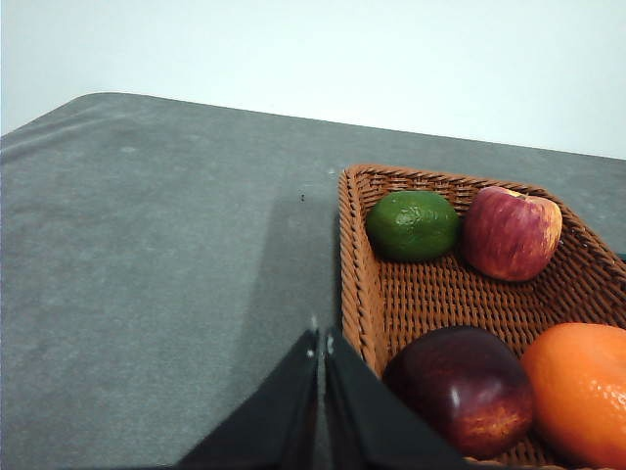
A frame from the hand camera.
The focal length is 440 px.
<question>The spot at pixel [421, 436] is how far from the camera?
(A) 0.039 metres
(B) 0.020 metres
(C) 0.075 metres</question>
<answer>(C) 0.075 metres</answer>
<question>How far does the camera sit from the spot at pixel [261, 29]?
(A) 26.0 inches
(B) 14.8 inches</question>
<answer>(A) 26.0 inches</answer>
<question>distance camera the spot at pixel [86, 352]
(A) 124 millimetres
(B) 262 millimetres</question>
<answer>(B) 262 millimetres</answer>
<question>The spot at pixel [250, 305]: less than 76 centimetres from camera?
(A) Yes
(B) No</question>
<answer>(A) Yes</answer>
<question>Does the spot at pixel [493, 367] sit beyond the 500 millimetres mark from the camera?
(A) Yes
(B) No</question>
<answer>(B) No</answer>
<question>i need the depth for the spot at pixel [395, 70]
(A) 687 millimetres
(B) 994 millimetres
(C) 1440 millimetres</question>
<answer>(A) 687 millimetres</answer>
